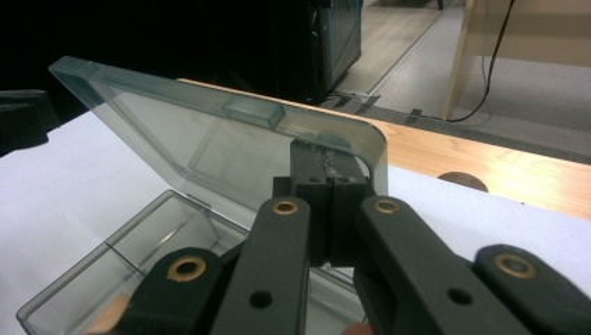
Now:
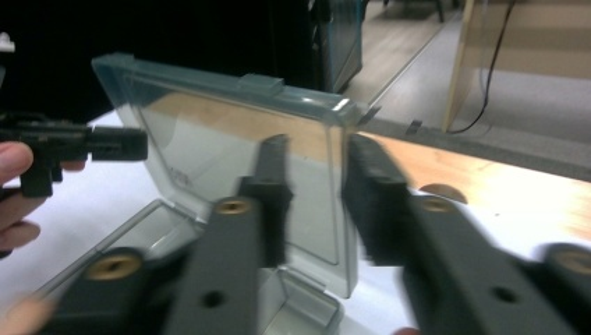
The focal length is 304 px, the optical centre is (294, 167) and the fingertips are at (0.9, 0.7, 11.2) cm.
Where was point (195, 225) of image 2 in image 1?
[211, 215]
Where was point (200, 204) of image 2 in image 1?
[213, 195]
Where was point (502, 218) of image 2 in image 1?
[528, 206]
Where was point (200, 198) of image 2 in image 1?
[212, 190]
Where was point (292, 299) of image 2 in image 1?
[315, 292]
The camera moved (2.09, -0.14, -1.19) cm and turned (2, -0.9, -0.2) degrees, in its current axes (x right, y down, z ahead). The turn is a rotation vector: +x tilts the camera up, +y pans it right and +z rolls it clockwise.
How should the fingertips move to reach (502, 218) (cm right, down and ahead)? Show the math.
Match in image 1: (528, 206)
Lens distortion: small
Without the rotation = (528, 206) rotated by (-2, 0.9, 0.2) degrees = (537, 218)
Shift in x = 537 - 502 = 35 px
Pixels from centre = 537 - 294 = 243 px
Depth = (focal length * move right - pixels from centre * move ahead) / shift = (304 * 2.09 - 243 * (-1.19)) / 35 = (635.36 - (-289.17)) / 35 = 924.53 / 35 = 26.4 cm
Right of the camera ~ 18.2 cm
Down from the camera ~ 4.5 cm
Offset = (right, down, depth) - fingertips = (18.2, 4.5, 26.4) - (0.9, 0.7, 11.2) = (17.3, 3.8, 15.2) cm
Is that point where the fingertips would close? no
